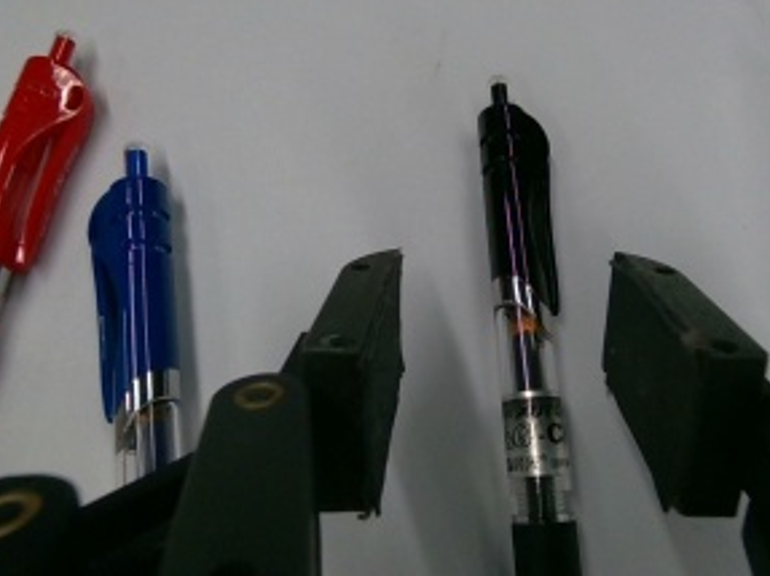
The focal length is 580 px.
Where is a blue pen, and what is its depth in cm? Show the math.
Pixel: (130, 221)
Opposite edges: (98, 317), (173, 311)
Size in the image = sqrt((173 - 98)**2 + (317 - 311)**2) = 75 px
Actual size ~ 1.5 cm
Distance = focal length * actual size / size in the image = 580 * 1.5 / 75 = 11.6 cm
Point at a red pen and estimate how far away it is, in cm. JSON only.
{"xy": [46, 116], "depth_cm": 12.9}
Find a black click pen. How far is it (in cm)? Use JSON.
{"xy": [513, 137], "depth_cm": 13.2}
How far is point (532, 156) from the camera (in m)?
0.132
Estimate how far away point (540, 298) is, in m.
0.119
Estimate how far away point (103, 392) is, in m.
0.110
